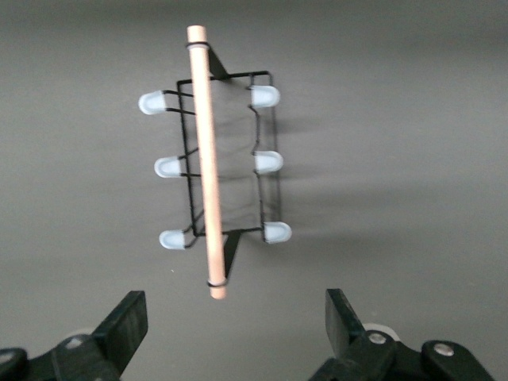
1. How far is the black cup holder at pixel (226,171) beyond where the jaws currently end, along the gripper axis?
~12 in
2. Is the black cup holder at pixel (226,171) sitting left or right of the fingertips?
Left
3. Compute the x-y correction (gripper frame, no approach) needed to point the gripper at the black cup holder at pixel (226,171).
1 in to the left / 3 in up
